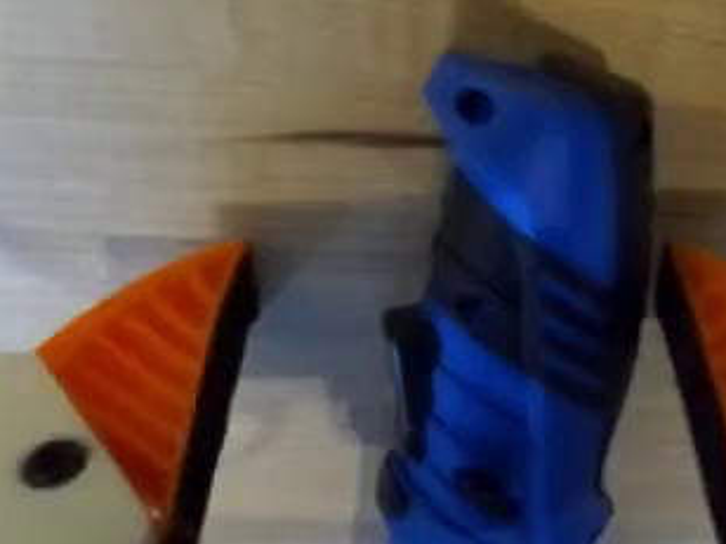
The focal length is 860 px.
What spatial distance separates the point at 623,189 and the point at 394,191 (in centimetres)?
5.0

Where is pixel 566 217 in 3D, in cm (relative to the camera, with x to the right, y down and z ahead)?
(4.2, -1.1, 17.3)

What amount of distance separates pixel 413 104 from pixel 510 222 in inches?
1.29

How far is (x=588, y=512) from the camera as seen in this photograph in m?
0.195

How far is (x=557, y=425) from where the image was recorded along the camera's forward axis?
190mm

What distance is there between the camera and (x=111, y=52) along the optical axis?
179 millimetres

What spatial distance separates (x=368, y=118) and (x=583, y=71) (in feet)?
0.153

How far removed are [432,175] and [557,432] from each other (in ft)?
0.208

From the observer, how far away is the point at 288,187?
0.632ft

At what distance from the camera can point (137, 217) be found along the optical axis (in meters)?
0.197

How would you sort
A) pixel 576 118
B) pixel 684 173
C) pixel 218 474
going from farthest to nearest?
1. pixel 218 474
2. pixel 684 173
3. pixel 576 118

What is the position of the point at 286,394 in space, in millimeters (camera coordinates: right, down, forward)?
(-19, 31, 219)

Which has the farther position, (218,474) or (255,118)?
(218,474)

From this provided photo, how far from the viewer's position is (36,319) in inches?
8.28

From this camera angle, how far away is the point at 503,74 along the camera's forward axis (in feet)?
0.562

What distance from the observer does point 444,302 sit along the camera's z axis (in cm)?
19.2

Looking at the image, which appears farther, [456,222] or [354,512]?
[354,512]

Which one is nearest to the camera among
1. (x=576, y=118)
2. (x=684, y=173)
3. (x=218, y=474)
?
(x=576, y=118)

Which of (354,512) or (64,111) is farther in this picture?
(354,512)

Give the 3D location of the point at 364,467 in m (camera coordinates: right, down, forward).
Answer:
(0.001, 0.051, 0.230)

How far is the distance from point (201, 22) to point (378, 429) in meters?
0.109

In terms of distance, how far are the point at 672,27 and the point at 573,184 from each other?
0.040m

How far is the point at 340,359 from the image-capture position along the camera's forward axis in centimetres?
21.4
